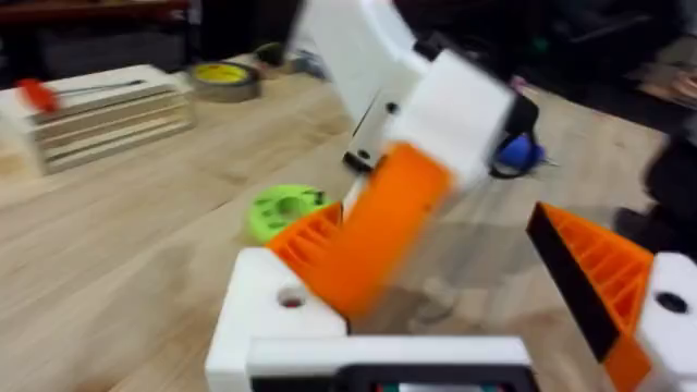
From where this photo was taken, how far away is the point at (x=200, y=137)? Measure in centimetres.
Answer: Roughly 52.5 cm
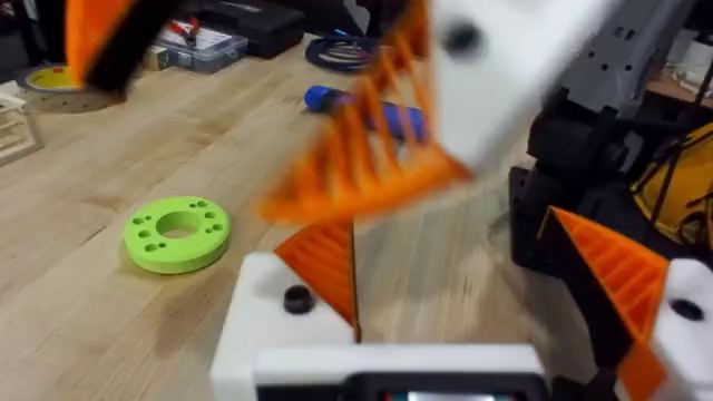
From where this photo was taken, how far away is the point at (x=272, y=281)? Measure in centimetres.
Answer: Roughly 13.4 cm
